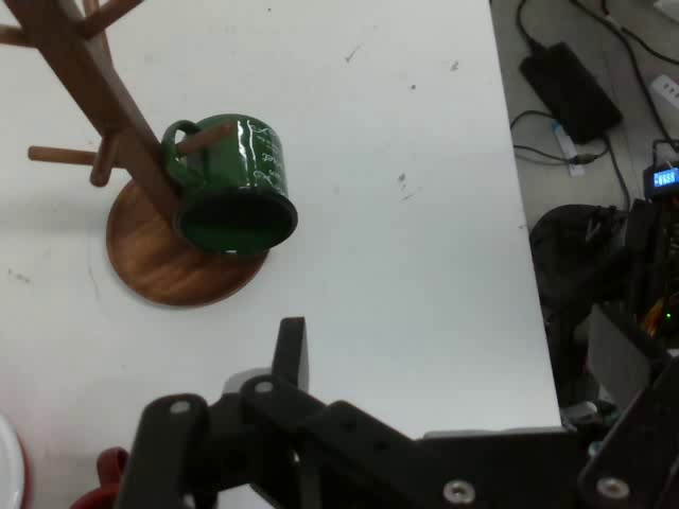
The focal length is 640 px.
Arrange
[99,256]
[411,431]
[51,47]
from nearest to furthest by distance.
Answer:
1. [51,47]
2. [411,431]
3. [99,256]

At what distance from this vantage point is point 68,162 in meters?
0.434

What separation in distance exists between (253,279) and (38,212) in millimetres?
207

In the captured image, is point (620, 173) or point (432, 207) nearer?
point (432, 207)

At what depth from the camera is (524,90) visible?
1277 millimetres

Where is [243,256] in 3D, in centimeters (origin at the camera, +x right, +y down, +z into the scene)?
(-8.4, 0.2, 56.3)

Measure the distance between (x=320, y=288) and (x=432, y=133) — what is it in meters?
0.189

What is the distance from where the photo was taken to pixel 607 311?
175 millimetres

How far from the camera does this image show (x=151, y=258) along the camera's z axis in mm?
563

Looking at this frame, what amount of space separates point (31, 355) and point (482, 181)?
0.423 metres

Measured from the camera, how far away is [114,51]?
25.53 inches

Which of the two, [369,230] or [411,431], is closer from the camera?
[411,431]

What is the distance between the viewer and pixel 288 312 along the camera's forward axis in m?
0.556

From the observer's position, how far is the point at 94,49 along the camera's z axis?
33.6cm

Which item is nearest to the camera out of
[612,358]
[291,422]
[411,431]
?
[291,422]

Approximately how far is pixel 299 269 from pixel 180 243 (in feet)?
0.351

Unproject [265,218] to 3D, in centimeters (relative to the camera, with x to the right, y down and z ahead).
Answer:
(-5.9, -2.8, 51.3)

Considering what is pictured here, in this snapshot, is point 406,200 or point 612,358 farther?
point 406,200

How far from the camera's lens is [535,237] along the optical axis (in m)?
1.073

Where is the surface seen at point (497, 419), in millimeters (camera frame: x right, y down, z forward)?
(128, 135, 525)

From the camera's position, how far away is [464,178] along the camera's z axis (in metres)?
0.600

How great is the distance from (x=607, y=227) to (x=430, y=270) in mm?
549

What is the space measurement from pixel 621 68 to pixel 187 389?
44.27 inches
